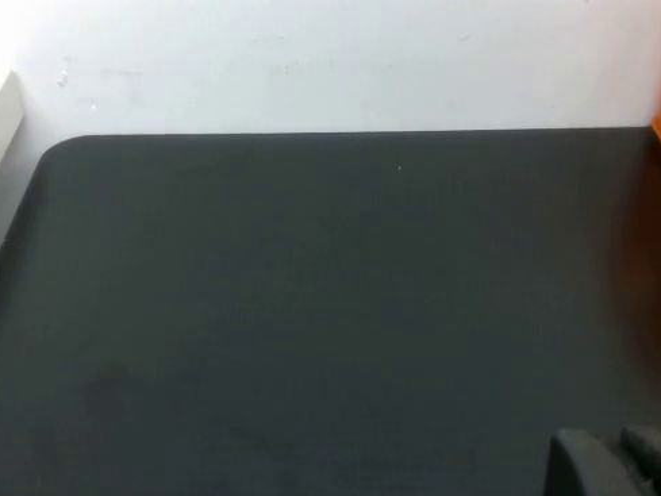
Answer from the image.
what is distance of the surface at (569,233) to the camera
(Unit: cm)
45.8 cm
Is the distance from the camera to the surface at (238,215) smaller than the distance from the camera to the surface at (310,423)?
no
Estimate how far from the lens the surface at (89,39) is. (Unit: cm)
50.8 cm
Distance between the surface at (100,116) and the surface at (319,473) please
(Unit: cm)
31.3 cm
What's the straight distance from the surface at (569,233) over to the surface at (310,423)? (Unit: cm)
19.5 cm
